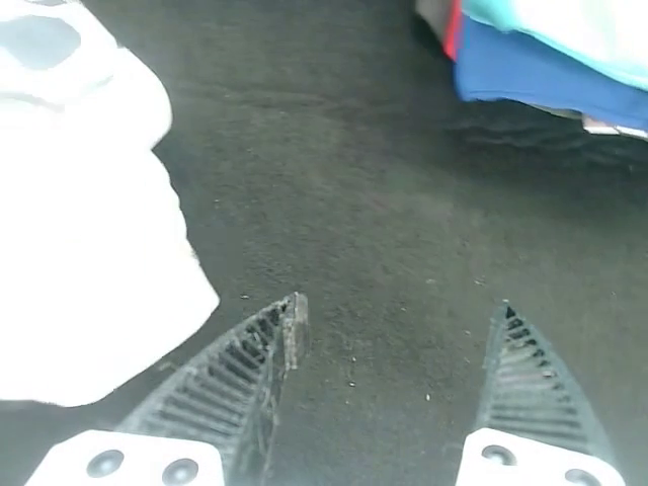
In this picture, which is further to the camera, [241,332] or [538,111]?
[538,111]

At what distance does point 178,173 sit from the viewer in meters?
0.231

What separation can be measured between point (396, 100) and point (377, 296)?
10.2cm

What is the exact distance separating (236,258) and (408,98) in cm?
12.1

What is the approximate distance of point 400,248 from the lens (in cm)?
23.8

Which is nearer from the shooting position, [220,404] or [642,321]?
[220,404]

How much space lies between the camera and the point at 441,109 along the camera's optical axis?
0.240 meters

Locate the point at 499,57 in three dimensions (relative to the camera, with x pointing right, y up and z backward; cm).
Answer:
(7.4, 7.4, -19.0)

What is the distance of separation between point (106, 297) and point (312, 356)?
0.105 metres

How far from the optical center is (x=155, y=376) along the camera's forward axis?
0.228 metres

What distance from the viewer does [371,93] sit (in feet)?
0.780

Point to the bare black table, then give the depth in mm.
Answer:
(405, 203), 238 mm

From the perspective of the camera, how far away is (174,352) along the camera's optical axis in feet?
0.751

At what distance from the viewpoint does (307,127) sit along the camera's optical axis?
0.772 ft

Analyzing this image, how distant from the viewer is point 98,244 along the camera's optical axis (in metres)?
0.171

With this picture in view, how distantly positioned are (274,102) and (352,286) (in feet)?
0.334

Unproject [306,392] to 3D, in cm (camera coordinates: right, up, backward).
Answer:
(-0.6, -8.0, -23.5)

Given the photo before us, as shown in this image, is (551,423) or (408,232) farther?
(408,232)
